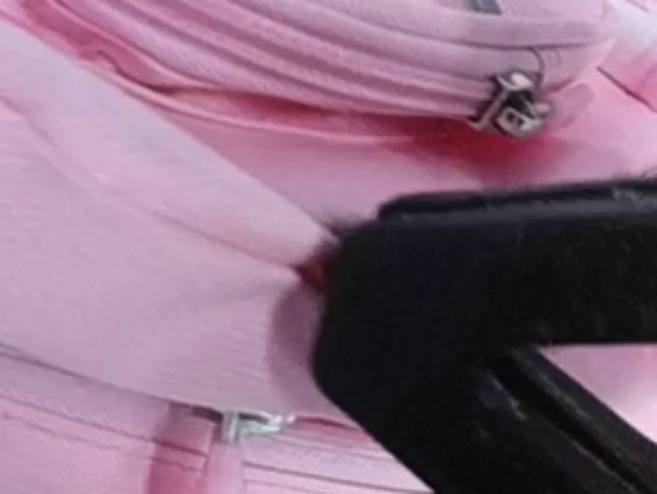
[request] What depth does the camera see point (57, 260) at? Report lengths in centimetres. Leave out the unit.
[reply] 6.2
[request] Depth estimate for point (87, 185), please. Report lengths in centimetres. Leave out the unit.
[reply] 6.2
[request] Depth of point (17, 297) from the viewer? Report lengths in centimetres. Leave out the unit.
[reply] 6.2
[request] Along the viewing direction, how far away is point (219, 376)? Report lengths in centimetres. Leave out the unit.
[reply] 7.0
[request] How far away does point (269, 333) sit from the point where this was shot? Report lengths in centimetres. Leave out the unit.
[reply] 6.9
